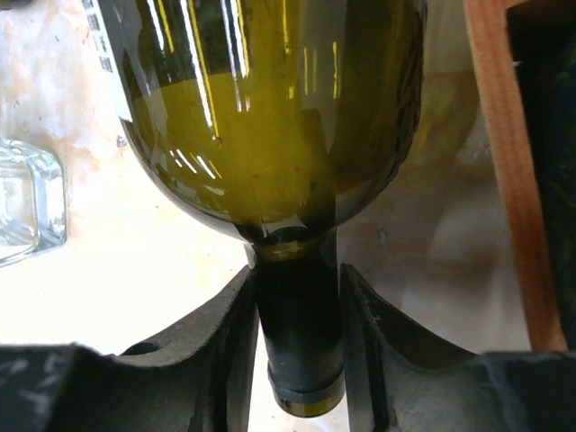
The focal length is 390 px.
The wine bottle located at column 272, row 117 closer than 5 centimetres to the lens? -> No
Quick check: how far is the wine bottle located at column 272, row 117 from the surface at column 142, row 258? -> 16.0 centimetres
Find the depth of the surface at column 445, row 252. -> 12.9 centimetres
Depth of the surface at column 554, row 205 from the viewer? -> 6.5 centimetres
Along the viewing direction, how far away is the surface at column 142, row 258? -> 21.0 centimetres
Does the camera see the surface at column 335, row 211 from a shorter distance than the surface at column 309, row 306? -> Yes
